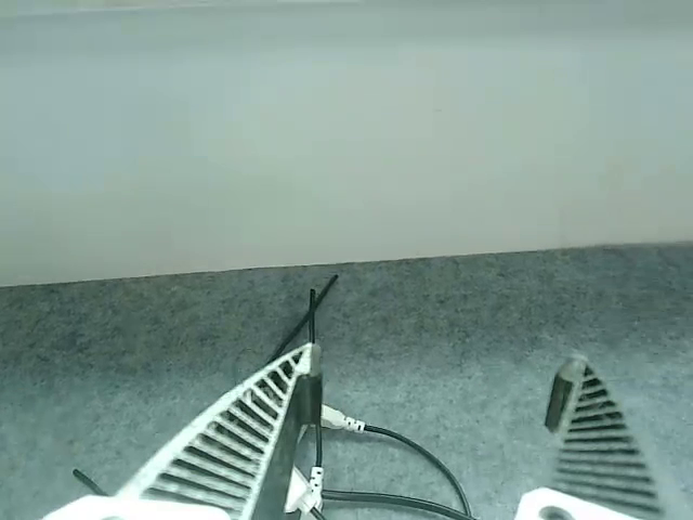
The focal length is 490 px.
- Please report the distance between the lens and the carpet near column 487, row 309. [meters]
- around 0.412 meters
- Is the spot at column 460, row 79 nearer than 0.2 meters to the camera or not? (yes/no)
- no
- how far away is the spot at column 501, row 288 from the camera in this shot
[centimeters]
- around 42.4 centimeters
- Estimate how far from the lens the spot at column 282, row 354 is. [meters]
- around 0.387 meters
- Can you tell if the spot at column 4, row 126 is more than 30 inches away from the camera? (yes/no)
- no
